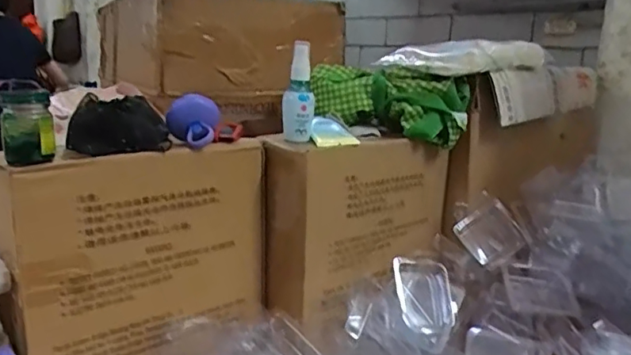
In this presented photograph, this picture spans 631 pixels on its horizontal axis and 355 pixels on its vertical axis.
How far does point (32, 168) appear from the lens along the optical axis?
0.52 metres

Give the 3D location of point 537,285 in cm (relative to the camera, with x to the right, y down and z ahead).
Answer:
(29.1, 14.2, 73.8)

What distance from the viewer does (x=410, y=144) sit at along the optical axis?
757 millimetres

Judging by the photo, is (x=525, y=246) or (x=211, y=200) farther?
(x=525, y=246)

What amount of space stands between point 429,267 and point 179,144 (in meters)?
0.34

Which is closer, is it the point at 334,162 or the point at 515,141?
the point at 334,162

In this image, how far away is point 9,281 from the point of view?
1.743ft

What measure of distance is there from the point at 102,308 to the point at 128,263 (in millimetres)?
52

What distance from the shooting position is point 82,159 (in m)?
0.55

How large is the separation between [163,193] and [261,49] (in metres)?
0.36

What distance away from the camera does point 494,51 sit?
0.76 metres

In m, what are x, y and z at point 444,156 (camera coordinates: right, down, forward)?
(0.188, -0.031, 0.820)

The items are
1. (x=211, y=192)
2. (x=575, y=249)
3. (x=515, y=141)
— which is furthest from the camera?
(x=515, y=141)

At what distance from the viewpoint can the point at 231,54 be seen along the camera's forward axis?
1071 millimetres

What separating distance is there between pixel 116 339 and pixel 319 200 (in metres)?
0.27

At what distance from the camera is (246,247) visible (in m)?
0.70

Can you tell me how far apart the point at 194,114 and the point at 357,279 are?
297 mm

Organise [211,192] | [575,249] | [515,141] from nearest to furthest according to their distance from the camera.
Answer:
[211,192], [575,249], [515,141]

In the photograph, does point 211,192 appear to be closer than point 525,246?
Yes

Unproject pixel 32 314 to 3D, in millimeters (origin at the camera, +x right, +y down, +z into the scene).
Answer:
(-273, 132, 540)

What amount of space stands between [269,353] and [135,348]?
0.15 metres

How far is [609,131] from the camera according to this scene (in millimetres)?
1033

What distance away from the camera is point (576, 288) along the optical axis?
85.7cm
